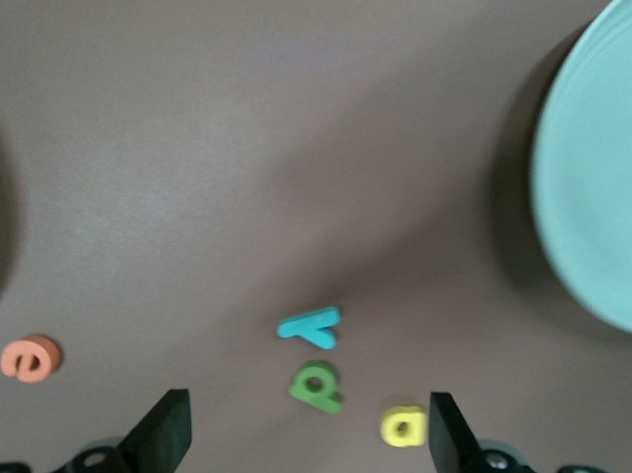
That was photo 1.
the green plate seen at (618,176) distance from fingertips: 208 mm
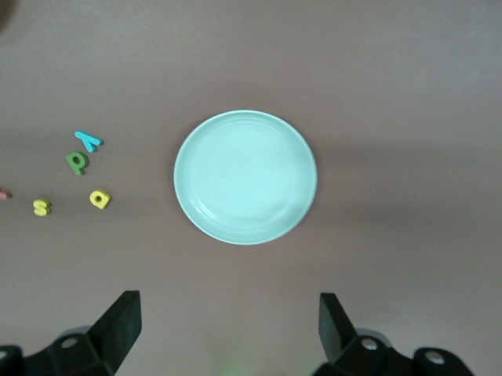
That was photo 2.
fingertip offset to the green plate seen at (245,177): 2 mm to the right / 44 mm up / 291 mm forward
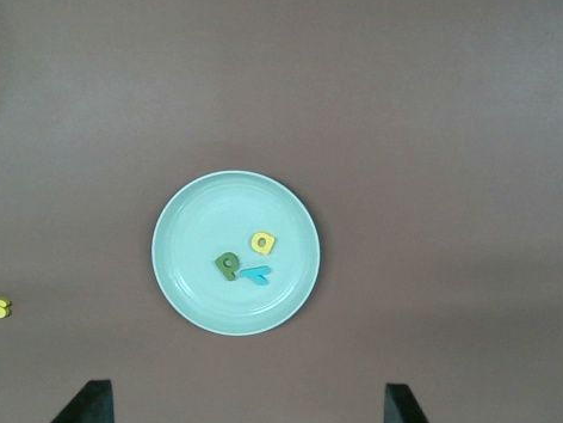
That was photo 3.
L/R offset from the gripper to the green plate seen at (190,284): 101 mm to the left
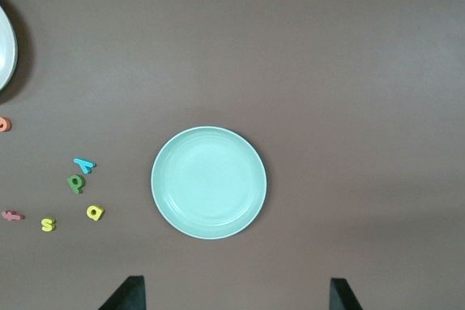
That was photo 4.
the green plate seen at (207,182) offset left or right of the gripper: 81 mm to the left
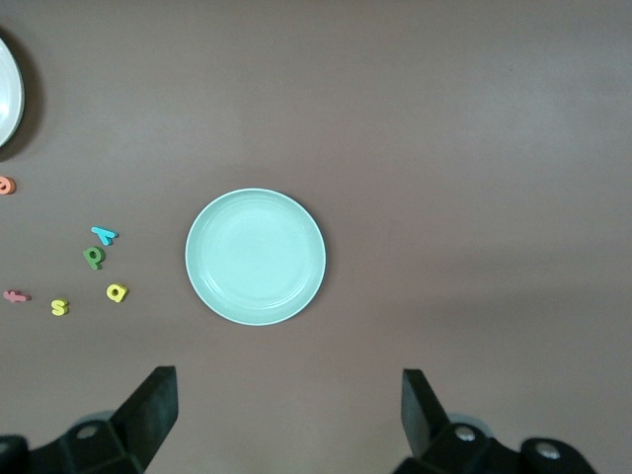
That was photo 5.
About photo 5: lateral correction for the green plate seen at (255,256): Left
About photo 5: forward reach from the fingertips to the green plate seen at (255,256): 401 mm
